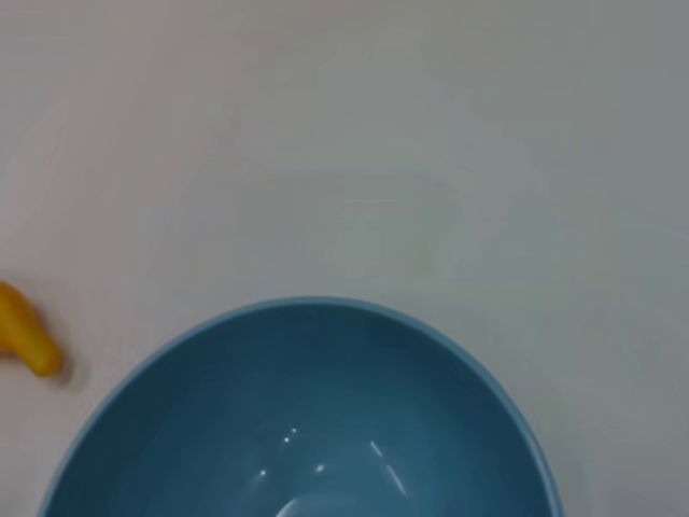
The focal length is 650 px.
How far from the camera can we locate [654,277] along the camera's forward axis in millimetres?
273

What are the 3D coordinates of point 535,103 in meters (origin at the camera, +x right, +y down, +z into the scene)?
(0.096, -0.081, 0.342)

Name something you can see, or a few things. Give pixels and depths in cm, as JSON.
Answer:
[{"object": "bowl", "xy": [303, 421], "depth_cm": 25.7}]

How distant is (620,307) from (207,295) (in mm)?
188

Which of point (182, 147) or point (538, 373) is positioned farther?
point (182, 147)

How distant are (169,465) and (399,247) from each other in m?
0.14

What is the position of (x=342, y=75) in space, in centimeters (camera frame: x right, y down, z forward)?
(-0.5, -11.0, 39.1)

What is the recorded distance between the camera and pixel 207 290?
32.3 cm

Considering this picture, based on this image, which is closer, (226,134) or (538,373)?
(538,373)

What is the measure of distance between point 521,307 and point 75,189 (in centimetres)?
26.7

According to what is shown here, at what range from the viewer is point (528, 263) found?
0.29m

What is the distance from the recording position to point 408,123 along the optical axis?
1.170 ft

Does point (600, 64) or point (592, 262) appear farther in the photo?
point (600, 64)

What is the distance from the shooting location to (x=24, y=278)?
14.06 inches

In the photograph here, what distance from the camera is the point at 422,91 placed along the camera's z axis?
0.37m

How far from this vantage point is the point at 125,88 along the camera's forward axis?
434mm

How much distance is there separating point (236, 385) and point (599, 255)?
0.535 feet

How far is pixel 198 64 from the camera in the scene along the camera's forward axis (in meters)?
0.43
